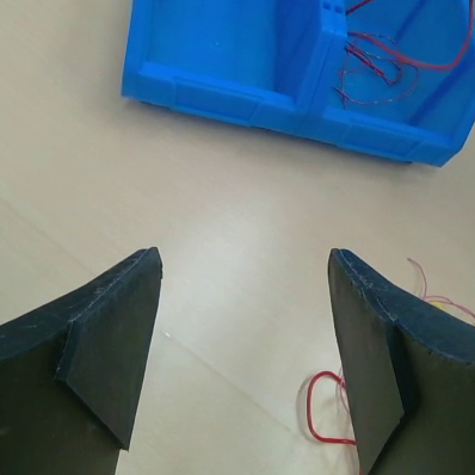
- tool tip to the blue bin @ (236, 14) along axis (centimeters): 39
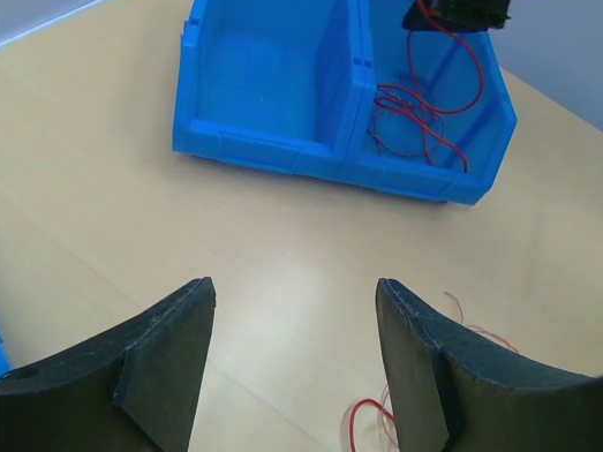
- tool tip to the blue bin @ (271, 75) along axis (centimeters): 39
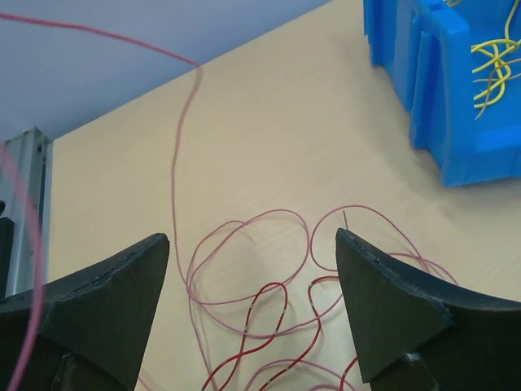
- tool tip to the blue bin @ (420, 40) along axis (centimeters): 12
